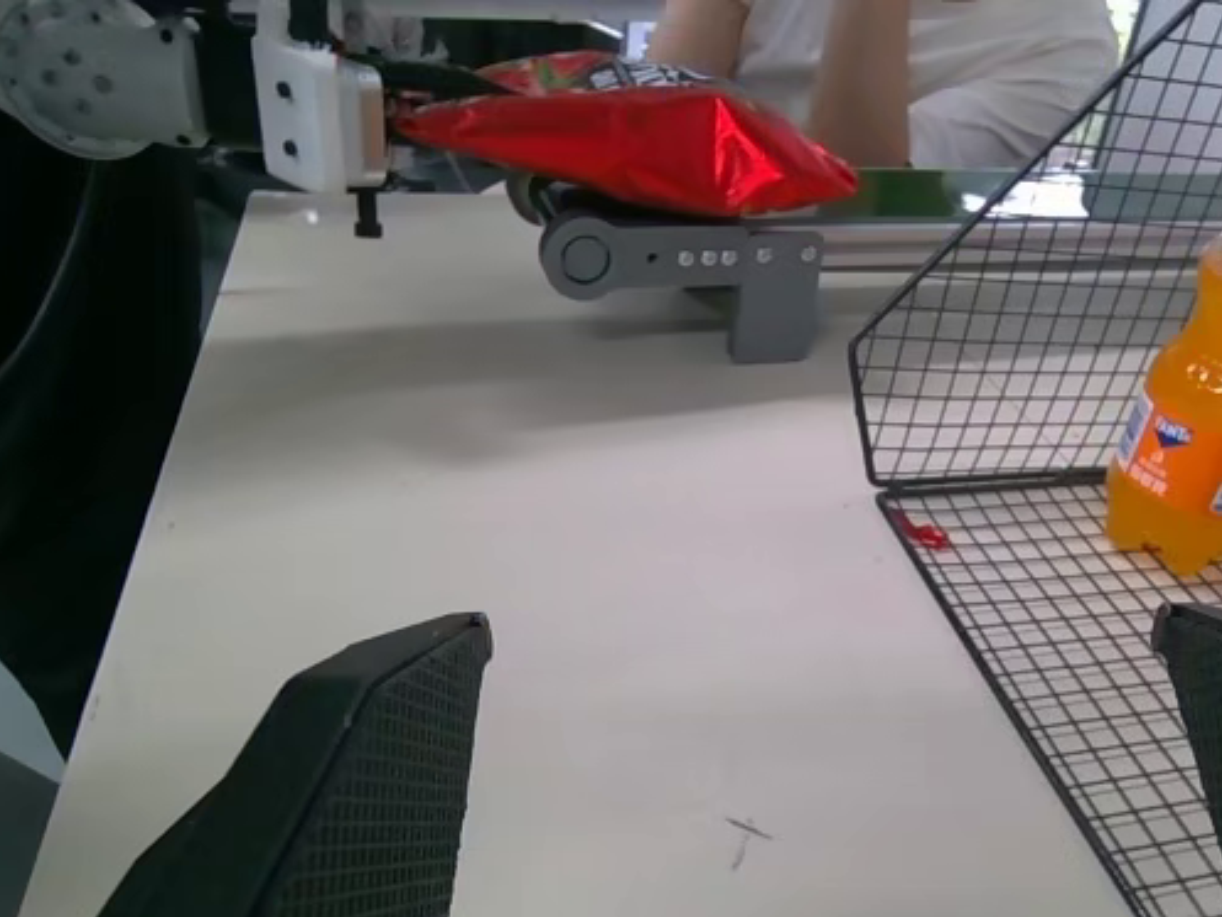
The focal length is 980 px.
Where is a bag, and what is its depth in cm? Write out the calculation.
Pixel: (625, 148)
Edges: (477, 98), (855, 178)
Size in pixels = sqrt((855 - 477)**2 + (178 - 98)**2) = 386 px
Physical size ~ 17.7 cm
Distance from the camera = focal length * physical size / size in pixels = 980 * 17.7 / 386 = 44.9 cm
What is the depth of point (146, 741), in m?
0.28
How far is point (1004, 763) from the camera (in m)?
0.31
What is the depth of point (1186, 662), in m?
0.10
